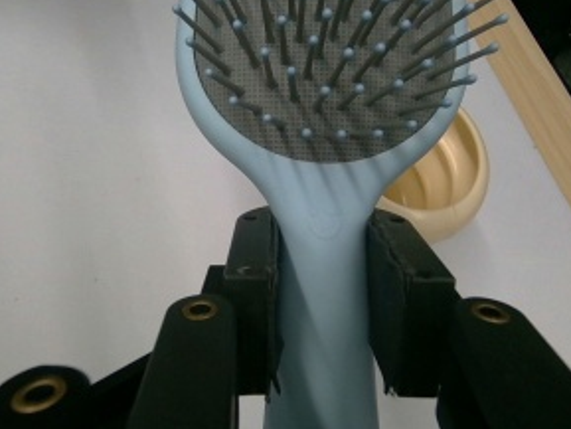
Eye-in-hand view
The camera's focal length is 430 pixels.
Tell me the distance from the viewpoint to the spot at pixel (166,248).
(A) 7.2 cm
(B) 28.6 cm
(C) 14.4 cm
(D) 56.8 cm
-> (B) 28.6 cm
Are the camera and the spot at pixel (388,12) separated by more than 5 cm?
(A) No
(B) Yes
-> (B) Yes
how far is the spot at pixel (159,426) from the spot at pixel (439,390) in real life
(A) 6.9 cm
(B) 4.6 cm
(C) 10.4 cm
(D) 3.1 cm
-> (B) 4.6 cm
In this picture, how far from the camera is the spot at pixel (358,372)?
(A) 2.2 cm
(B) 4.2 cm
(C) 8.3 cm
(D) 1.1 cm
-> (C) 8.3 cm
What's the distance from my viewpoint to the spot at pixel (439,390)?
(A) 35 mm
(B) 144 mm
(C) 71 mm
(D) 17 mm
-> (C) 71 mm
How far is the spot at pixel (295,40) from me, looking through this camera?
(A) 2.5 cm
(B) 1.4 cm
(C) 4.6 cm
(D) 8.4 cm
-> (D) 8.4 cm
